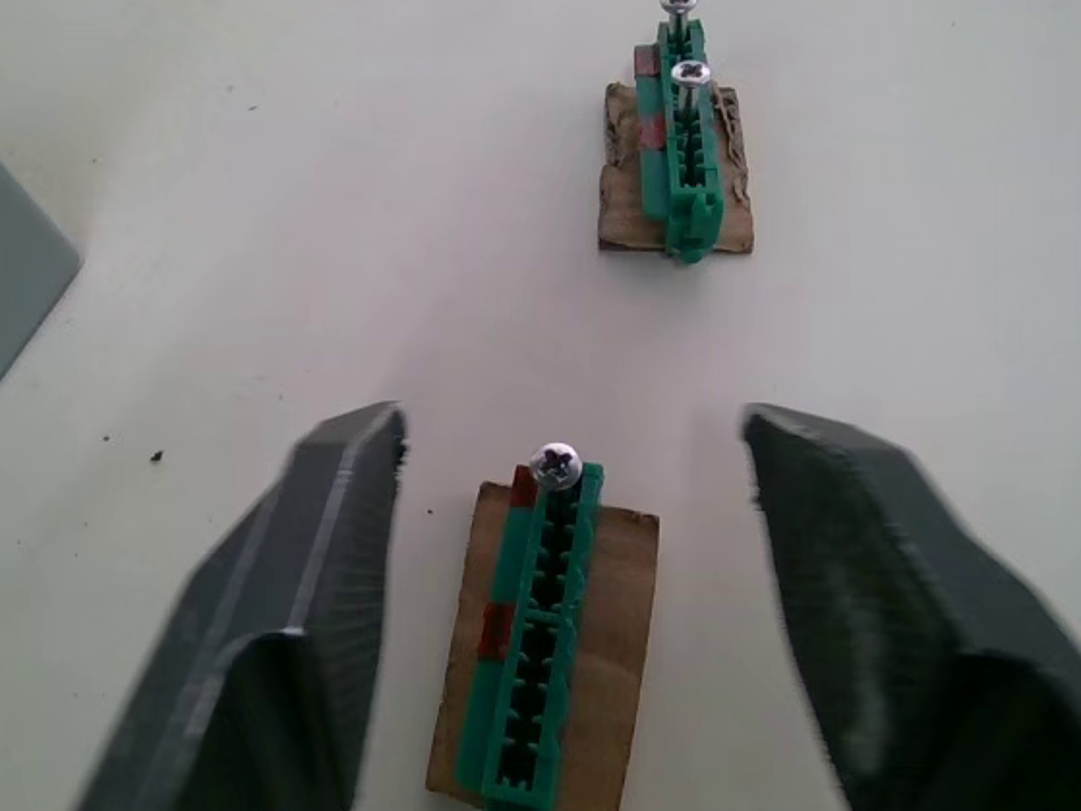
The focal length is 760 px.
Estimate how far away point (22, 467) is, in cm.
13.1
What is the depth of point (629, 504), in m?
0.117
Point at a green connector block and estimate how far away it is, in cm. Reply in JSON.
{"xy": [683, 196], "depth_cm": 12.7}
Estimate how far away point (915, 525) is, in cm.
6.5
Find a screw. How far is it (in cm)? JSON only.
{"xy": [554, 465], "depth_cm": 10.3}
